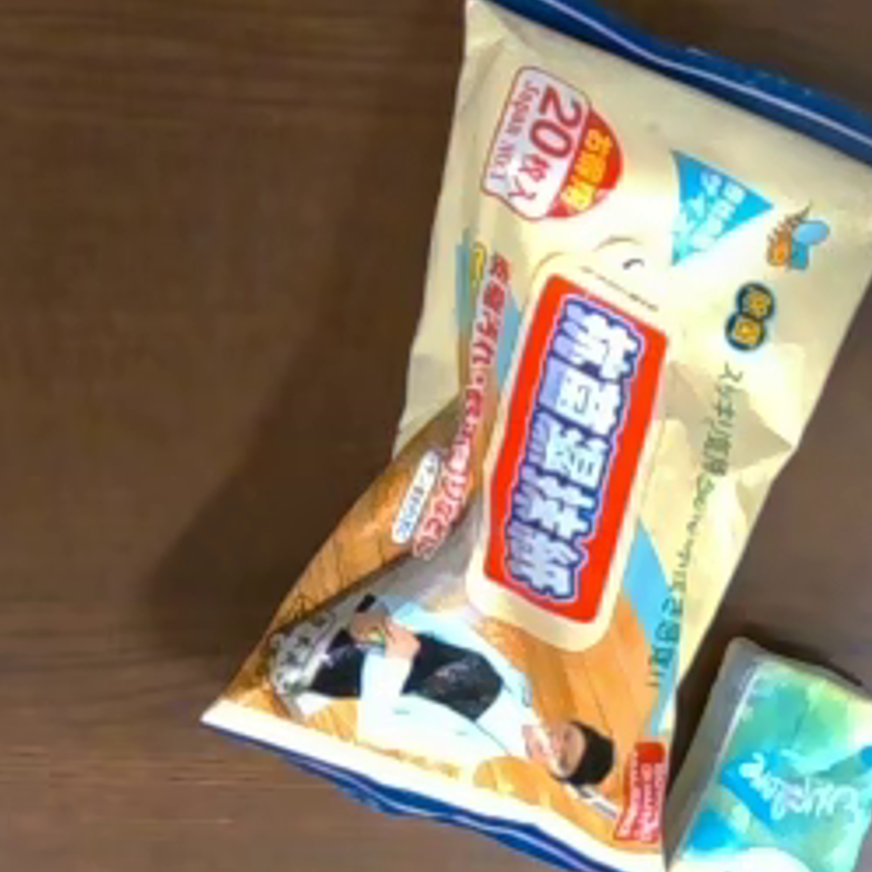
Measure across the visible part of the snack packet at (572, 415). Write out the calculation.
True span ≈ 21.8 cm
Opposite edges: (420, 815), (710, 56)
Span in pixels = sqrt((710 - 420)^2 + (815 - 56)^2) = 813 px
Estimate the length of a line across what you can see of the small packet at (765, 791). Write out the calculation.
True span ≈ 5.5 cm
Opposite edges: (688, 760), (866, 832)
Span in pixels = sqrt((866 - 688)^2 + (832 - 760)^2) = 192 px
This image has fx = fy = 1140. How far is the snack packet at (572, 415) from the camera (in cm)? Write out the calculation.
Depth = focal length * true span / span in pixels = 1140 * 21.8 / 813 = 30.6 cm
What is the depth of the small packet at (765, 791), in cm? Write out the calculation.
Depth = focal length * true span / span in pixels = 1140 * 5.5 / 192 = 32.7 cm
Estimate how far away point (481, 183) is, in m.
0.29
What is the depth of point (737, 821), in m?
0.32
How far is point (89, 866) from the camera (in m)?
0.33
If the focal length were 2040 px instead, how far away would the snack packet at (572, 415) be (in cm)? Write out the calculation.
Depth = focal length * true span / span in pixels = 2040 * 21.8 / 813 = 54.7 cm
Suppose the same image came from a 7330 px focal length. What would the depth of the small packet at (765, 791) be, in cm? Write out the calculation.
Depth = focal length * true span / span in pixels = 7330 * 5.5 / 192 = 210.0 cm
